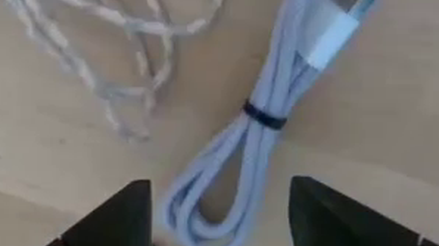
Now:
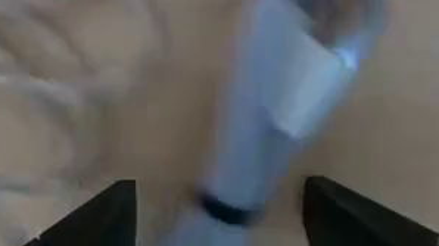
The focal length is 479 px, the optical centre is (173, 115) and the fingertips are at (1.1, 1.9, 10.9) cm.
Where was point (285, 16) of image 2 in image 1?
out of view
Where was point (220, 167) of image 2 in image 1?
[261, 86]
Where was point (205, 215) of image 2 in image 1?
[249, 117]
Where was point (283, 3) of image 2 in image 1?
out of view
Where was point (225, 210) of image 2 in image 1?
[262, 116]
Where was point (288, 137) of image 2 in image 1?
[313, 68]
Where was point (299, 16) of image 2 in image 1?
out of view
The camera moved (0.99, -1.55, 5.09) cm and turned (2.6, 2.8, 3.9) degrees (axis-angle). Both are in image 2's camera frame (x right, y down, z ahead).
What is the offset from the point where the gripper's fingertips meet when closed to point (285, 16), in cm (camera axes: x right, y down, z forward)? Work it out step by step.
In image 1: out of view, so can't triangulate
Depth by eye ≈ 9.9 cm
Right of the camera = (x - centre x) × depth / focal length = (285 - 173) × 9.9 / 479 = 2.3 cm
Down from the camera = (y - centre y) × depth / focal length = (16 - 115) × 9.9 / 479 = -2.0 cm
Offset = (right, down, depth) - fingertips = (2.3, -2.0, 9.9) - (1.1, 1.9, 10.9) = (1.2, -3.9, -1.0) cm
Is that point where the fingertips would close? no
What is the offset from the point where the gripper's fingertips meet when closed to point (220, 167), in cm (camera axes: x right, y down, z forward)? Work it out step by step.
In image 1: (261, 86)
Lens distortion: small
Corrected for the turn = (261, 86) rotated by (-2.6, -2.8, -3.9) degrees = (235, 103)
Shift in y = 103 - 167 = -64 px
Pixels from centre = 103 - 115 = -12 px
Depth = (focal length × move down - pixels from centre × move ahead) / shift = (479 × (-1.55) - (-12) × 5.09) / (-64) = (-742.45 - (-61.08)) / (-64) = -681.37 / (-64) = 10.6 cm
Right of the camera = (x - centre x) × depth / focal length = (220 - 173) × 10.6 / 479 = 1.0 cm
Down from the camera = (y - centre y) × depth / focal length = (167 - 115) × 10.6 / 479 = 1.2 cm
Offset = (right, down, depth) - fingertips = (1.0, 1.2, 10.6) - (1.1, 1.9, 10.9) = (-0.1, -0.7, -0.3) cm
Is that point where the fingertips would close? yes
